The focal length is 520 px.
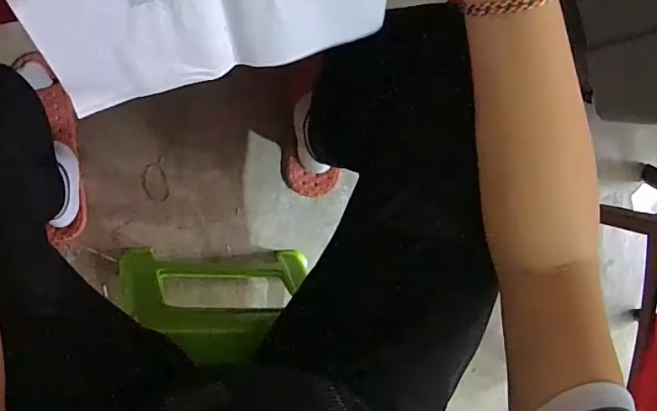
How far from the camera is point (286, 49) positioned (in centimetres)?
26.5

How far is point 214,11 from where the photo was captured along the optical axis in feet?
0.756

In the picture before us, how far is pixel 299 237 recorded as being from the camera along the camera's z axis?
828 mm

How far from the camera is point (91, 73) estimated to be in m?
0.236

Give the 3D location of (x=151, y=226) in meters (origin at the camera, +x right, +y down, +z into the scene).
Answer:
(-0.264, 0.034, 0.746)

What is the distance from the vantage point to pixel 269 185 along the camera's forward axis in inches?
31.34

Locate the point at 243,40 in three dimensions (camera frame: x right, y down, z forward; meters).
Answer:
(-0.041, -0.084, 0.253)

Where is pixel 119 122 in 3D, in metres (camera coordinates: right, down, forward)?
(-0.299, -0.120, 0.700)

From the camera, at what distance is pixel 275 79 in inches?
29.92

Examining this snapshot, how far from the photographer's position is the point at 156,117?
715mm

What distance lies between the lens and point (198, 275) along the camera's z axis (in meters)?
0.790

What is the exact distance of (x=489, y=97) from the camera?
288 millimetres
